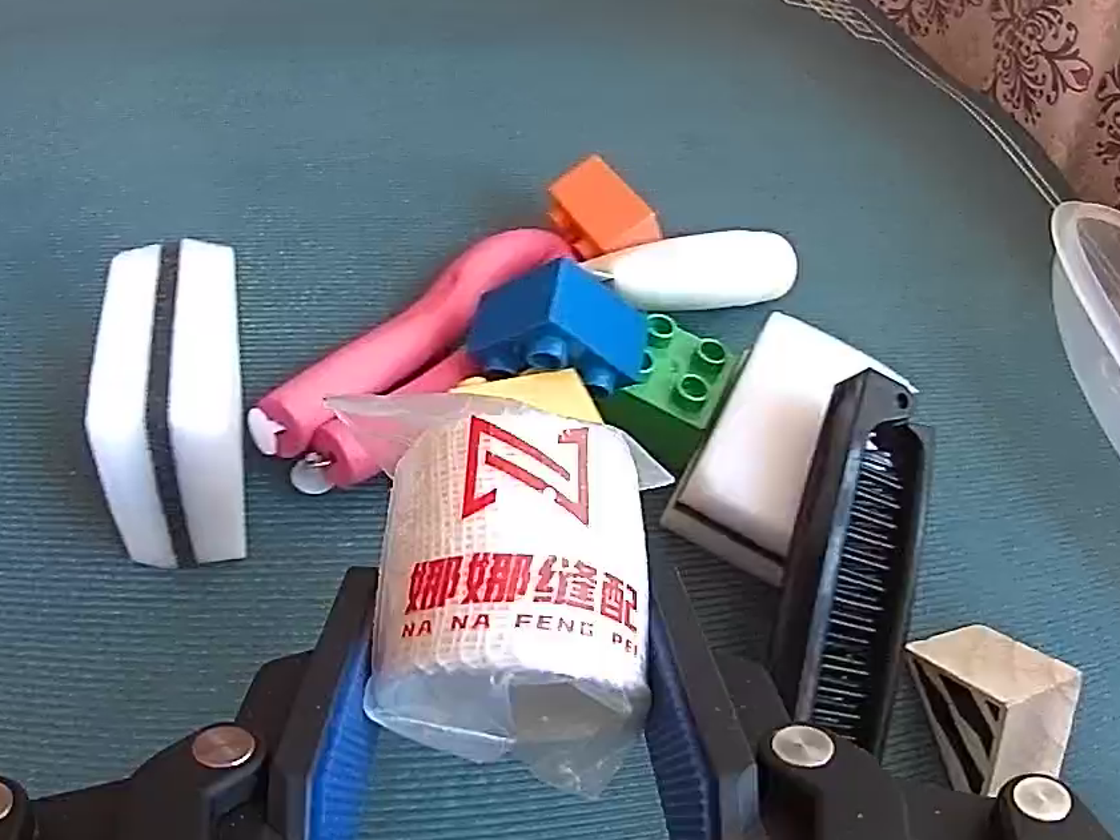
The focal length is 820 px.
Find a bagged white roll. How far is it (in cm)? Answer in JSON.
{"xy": [513, 594], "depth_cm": 8.7}
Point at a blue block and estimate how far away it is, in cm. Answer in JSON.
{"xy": [550, 317], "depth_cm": 18.1}
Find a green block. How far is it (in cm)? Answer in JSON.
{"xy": [667, 408], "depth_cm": 20.5}
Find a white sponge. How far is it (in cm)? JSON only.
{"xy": [165, 384], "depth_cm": 14.7}
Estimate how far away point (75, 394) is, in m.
0.20
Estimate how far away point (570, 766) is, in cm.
10.1
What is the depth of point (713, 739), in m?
0.07
